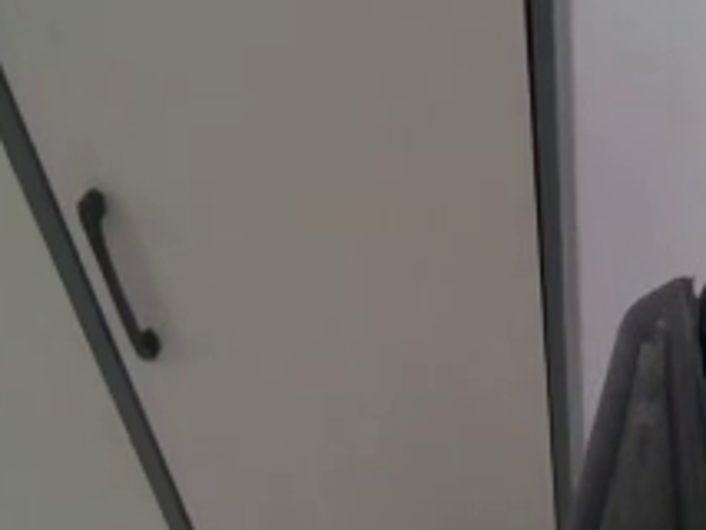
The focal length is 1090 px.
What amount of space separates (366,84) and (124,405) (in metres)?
0.291

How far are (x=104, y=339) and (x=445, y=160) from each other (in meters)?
0.246

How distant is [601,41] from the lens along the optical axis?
841 mm

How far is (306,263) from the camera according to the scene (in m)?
0.638

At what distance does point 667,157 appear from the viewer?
890 millimetres

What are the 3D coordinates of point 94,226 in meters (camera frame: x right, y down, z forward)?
(-0.133, -0.019, 0.635)

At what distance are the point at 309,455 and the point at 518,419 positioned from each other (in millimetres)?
145

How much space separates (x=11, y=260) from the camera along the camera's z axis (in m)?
0.668

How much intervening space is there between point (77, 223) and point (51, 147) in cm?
4.7

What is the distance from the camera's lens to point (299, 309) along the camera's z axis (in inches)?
26.10

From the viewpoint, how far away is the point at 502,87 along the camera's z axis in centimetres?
55.0

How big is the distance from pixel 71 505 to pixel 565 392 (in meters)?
0.362

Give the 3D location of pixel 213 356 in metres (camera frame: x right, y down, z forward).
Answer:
(-0.081, 0.057, 0.698)

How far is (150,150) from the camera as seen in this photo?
23.99 inches

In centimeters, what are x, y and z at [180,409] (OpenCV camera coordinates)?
(-10.5, 9.3, 73.0)

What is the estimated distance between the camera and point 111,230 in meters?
0.647

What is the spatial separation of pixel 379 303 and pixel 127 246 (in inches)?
5.55

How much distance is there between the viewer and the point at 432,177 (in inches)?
23.18
